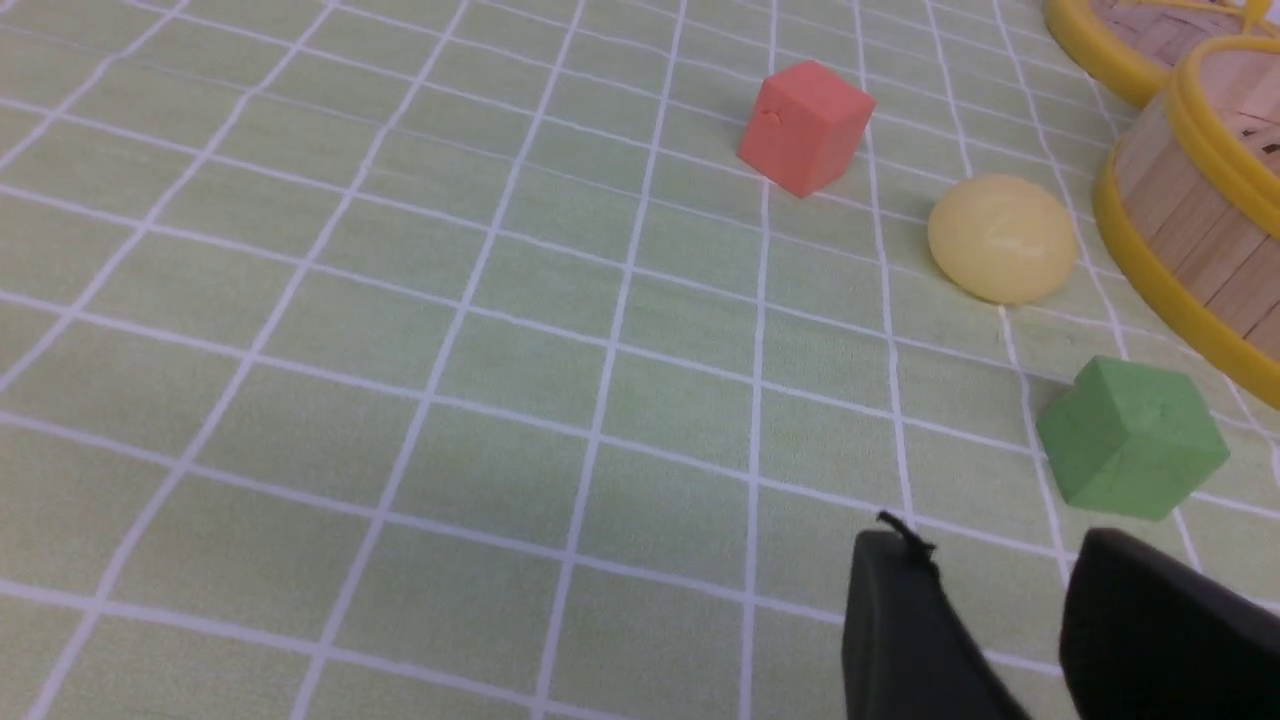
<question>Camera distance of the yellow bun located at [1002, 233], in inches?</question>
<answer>13.0in</answer>
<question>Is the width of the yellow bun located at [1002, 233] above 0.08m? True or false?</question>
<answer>false</answer>
